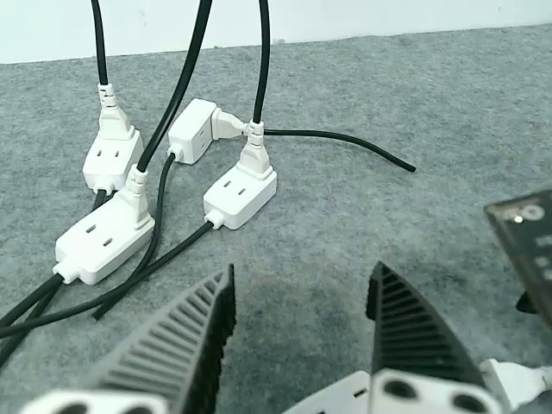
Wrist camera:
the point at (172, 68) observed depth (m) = 0.312
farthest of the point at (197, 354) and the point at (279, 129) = point at (279, 129)
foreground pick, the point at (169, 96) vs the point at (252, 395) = point at (252, 395)
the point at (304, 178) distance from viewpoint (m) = 0.237
